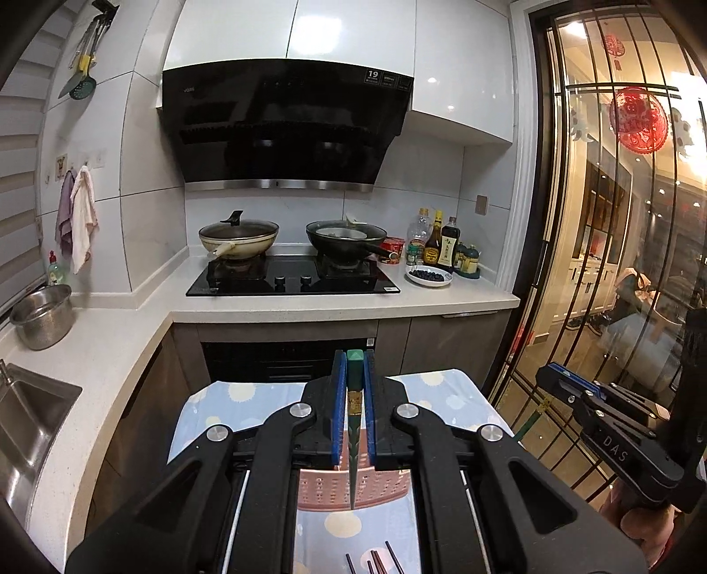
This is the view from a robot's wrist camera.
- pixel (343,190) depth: 125.2 centimetres.
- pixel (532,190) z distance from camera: 90.2 centimetres.
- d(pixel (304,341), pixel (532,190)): 107.0 centimetres.
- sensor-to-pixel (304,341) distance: 84.8 centimetres.
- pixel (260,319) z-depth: 76.7 centimetres.
